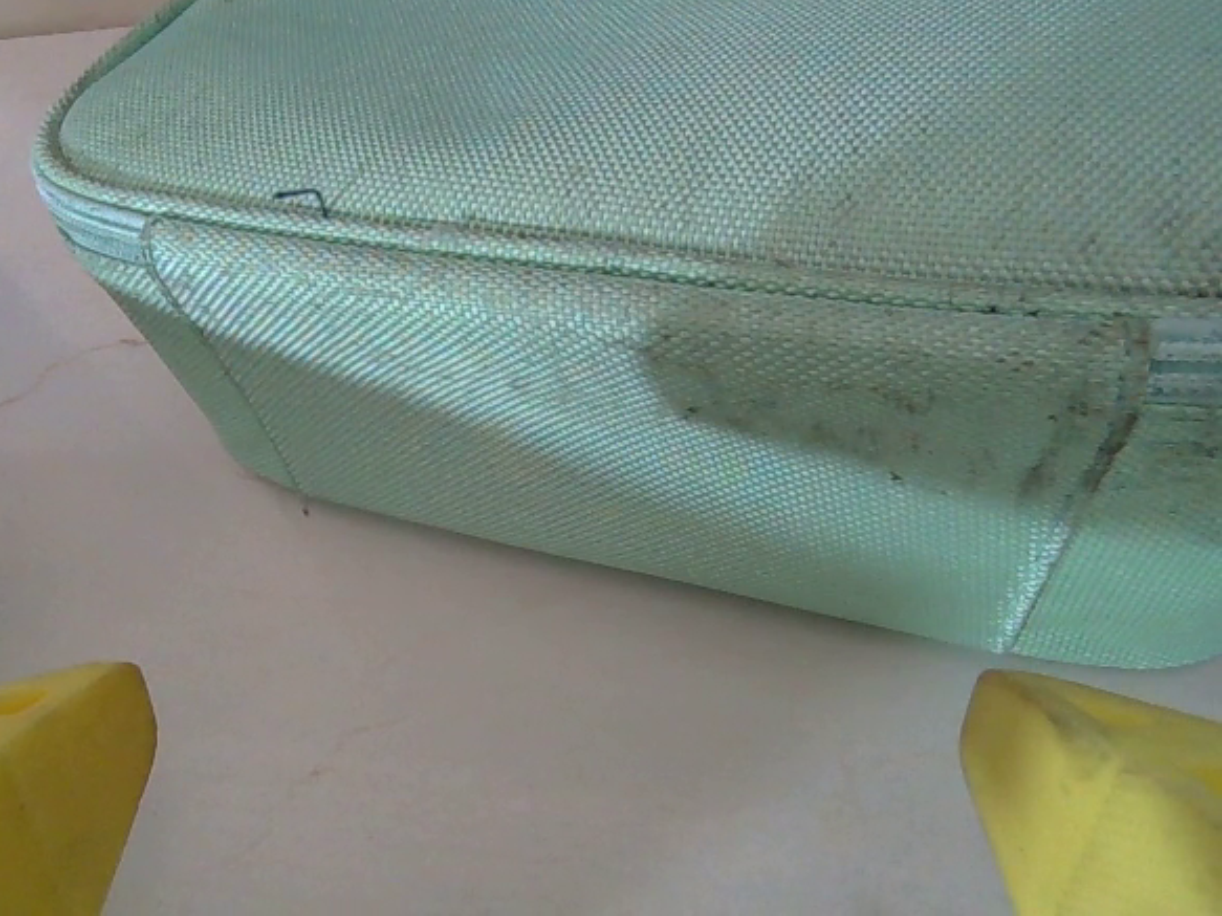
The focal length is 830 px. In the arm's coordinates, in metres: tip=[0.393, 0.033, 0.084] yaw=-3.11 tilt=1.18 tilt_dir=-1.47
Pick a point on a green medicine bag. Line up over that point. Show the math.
Green medicine bag: pixel (719, 225)
Going straight down, the gripper lands at: (621, 851)
Offset right in the image ~ 0.026 m
Offset up in the image ~ 0.060 m
Image right, in the arm's axes = (cos(yaw), sin(yaw)) = (cos(-3.11), sin(-3.11)) = (-1.000, -0.032)
Image up, in the arm's axes = (-sin(yaw), cos(yaw)) = (0.032, -1.000)
Move = offset right * image right + offset up * image up = 0.026 * (-1.000, -0.032) + 0.060 * (0.032, -1.000) = (-0.024, -0.061) m
New position = tip + move = (0.393, 0.033) + (-0.024, -0.061) = (0.369, -0.028) m
Length of the move = sqrt((-0.024)**2 + (-0.061)**2) = 0.066 m
Already lined up (within 0.02 m)? 0.066 >= 0.02, so no
